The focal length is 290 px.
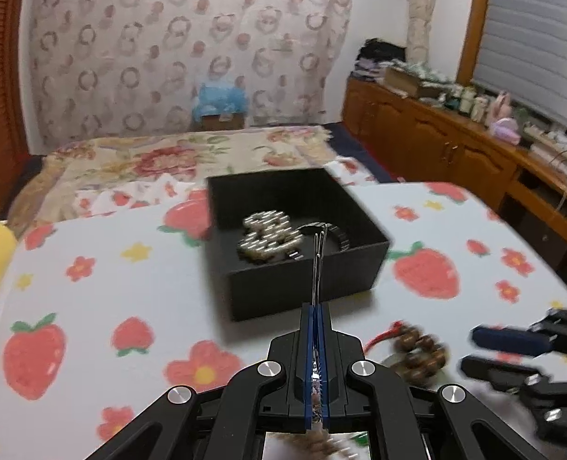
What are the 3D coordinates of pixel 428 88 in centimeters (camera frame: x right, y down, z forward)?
(84.7, -87.0, 142.5)

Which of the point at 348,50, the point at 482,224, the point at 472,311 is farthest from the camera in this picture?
the point at 348,50

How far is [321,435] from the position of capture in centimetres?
14.1

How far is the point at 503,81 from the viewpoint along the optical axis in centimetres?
123.5

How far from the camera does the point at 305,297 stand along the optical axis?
217 millimetres

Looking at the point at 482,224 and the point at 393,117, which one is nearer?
the point at 482,224

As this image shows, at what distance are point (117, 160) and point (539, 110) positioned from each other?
2.185 meters

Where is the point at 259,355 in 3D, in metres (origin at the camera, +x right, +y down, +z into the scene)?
(-0.019, 0.089, 0.191)

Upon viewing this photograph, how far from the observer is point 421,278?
0.260 metres

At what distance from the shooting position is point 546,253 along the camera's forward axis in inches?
39.49

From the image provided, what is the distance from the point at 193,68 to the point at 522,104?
2123 millimetres

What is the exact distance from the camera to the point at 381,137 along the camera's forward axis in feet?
5.987

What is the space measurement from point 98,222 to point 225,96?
179.2 centimetres

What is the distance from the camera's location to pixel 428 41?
159.1 cm

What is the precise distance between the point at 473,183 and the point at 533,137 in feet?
1.765

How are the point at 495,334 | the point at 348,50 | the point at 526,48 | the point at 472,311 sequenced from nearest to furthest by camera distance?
the point at 495,334 → the point at 472,311 → the point at 526,48 → the point at 348,50

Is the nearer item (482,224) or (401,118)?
(482,224)

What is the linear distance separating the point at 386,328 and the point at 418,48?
7.141 ft

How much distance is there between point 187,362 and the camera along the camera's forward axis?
18.1 cm

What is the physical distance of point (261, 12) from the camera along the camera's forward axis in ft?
5.113

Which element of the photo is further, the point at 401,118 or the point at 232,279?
the point at 401,118

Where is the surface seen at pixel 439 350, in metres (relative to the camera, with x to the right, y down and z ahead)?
(0.112, 0.088, 0.174)

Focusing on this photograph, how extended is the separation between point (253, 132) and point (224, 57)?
871 millimetres
